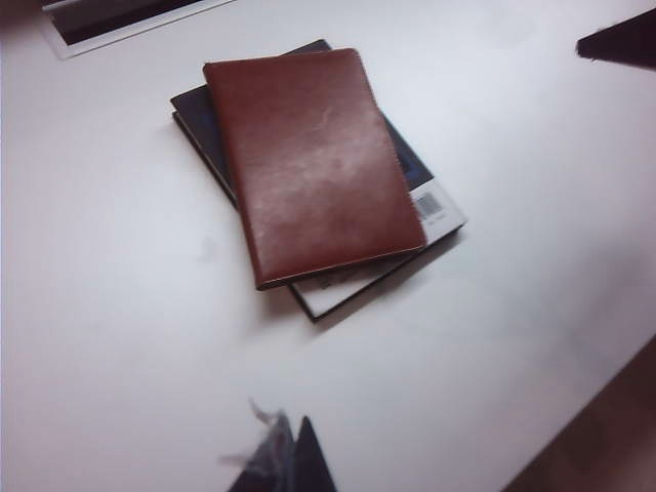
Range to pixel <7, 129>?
I'd estimate 41.5 centimetres.
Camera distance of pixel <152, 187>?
That's 42.0 centimetres.
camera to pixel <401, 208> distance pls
Estimated at 40.3 centimetres.
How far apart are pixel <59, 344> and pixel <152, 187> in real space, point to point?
About 15.0 centimetres, straight-line.
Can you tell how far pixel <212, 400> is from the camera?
The camera is 36.1 centimetres from pixel <212, 400>.
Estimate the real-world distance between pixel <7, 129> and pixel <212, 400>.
Straight line: 30.3 centimetres.
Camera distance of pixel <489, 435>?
38.9 centimetres or so.
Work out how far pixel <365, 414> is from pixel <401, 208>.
Somewhere around 17.4 centimetres.
